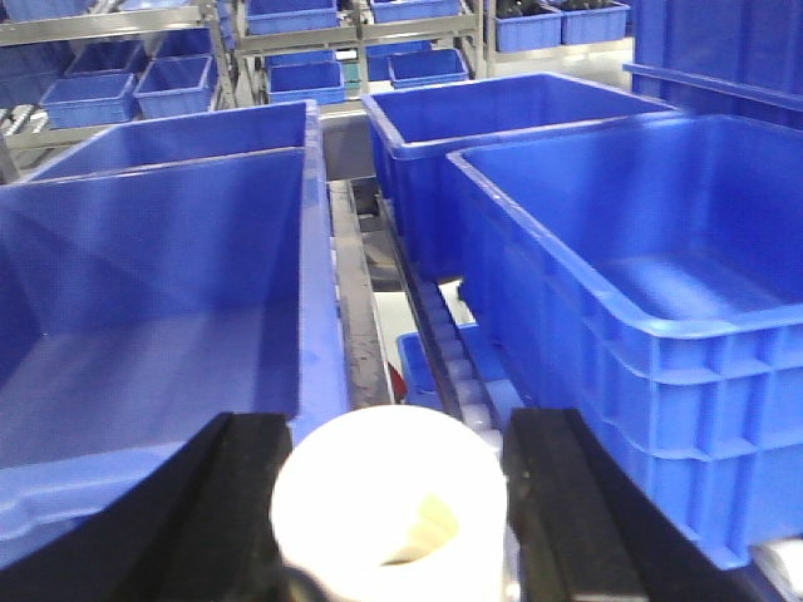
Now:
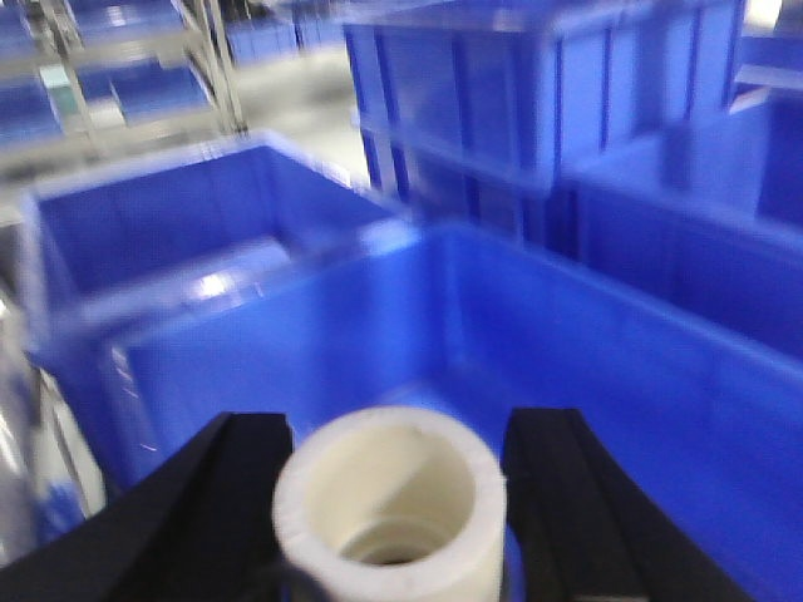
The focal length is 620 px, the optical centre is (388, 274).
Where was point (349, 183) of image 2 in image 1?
[616, 86]
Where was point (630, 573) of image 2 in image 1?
on the gripper
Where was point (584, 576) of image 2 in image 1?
on the gripper
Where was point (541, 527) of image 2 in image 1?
on the gripper
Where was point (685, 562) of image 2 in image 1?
on the gripper
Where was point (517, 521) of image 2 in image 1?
on the gripper
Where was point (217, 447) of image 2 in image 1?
on the gripper
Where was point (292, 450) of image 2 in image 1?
on the gripper
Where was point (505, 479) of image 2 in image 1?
on the gripper
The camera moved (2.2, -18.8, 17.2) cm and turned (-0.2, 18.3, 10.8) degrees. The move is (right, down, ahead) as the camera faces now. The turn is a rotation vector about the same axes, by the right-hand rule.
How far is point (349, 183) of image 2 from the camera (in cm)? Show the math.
Match in image 1: (616, 86)
Lens distortion: small
Without the rotation = (616, 86) rotated by (0.2, -18.3, -10.8) degrees = (373, 74)
Parallax in y = 74 - 183 = -109 px
Pixels from centre = 74 - 274 = -200 px
Depth = (focal length * move down - pixels from centre * move ahead) / parallax = (620 * (-18.8) - (-200) * 17.2) / (-109) = (-11656 - (-3440)) / (-109) = -8216 / (-109) = 75.4 cm
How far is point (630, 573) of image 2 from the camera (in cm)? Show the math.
Match in image 1: it moves with the camera, so can't triangulate
Depth by eye ≈ 7.2 cm
